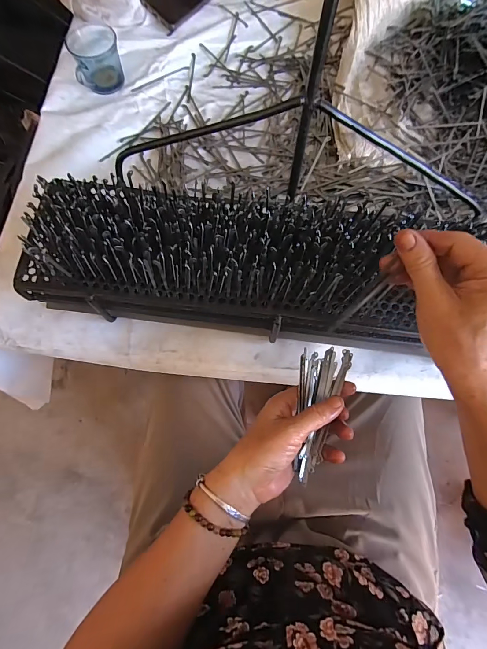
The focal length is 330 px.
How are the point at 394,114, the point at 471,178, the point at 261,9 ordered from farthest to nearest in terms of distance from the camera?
the point at 261,9, the point at 394,114, the point at 471,178

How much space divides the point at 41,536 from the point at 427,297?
111.6 centimetres

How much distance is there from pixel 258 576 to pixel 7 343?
0.403 meters

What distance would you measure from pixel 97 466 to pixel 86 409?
6.54 inches

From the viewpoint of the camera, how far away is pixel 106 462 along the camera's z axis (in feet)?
2.991

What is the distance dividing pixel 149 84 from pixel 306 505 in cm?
69.8

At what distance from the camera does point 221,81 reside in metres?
0.582

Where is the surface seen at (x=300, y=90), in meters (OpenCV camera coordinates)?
(0.098, -0.405, 0.574)

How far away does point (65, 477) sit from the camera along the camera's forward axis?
37.06 inches

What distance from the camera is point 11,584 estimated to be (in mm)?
863

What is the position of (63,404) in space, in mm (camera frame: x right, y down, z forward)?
(-540, 240, 997)

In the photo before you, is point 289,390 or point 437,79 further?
point 437,79

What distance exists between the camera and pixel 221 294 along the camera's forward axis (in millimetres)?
364

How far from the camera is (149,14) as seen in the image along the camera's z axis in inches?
24.25

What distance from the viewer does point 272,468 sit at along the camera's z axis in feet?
0.920

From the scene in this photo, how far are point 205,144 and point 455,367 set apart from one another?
1.602 ft

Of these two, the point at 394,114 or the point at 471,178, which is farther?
the point at 394,114

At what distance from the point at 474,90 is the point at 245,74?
0.374 m

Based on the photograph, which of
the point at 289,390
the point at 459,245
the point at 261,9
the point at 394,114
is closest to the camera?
the point at 459,245

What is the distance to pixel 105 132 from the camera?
537mm

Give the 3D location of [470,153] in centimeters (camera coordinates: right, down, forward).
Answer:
(34.2, -25.8, 50.1)

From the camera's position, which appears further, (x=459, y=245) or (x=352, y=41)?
(x=352, y=41)

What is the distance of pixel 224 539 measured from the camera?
283 mm
